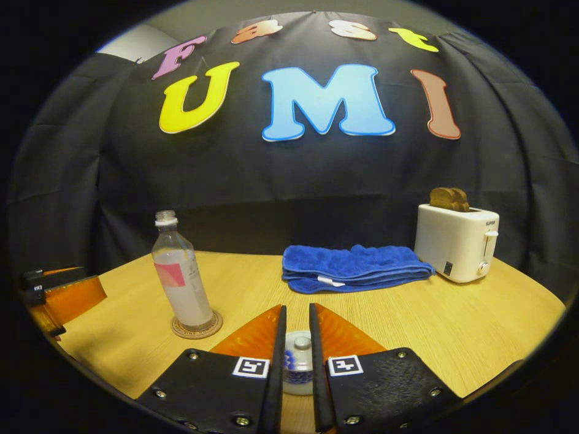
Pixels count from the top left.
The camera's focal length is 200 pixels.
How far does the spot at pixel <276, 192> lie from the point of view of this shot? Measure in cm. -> 56.5 centimetres.
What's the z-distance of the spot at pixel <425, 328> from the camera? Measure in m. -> 0.191 metres or so.
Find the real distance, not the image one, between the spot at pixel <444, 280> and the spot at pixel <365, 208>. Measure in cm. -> It comes to 31.3 centimetres.
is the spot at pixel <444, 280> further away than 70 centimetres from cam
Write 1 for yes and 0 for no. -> 0
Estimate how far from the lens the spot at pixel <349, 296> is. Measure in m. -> 0.332 metres from the camera.
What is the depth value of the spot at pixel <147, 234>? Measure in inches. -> About 24.4 inches from the camera.
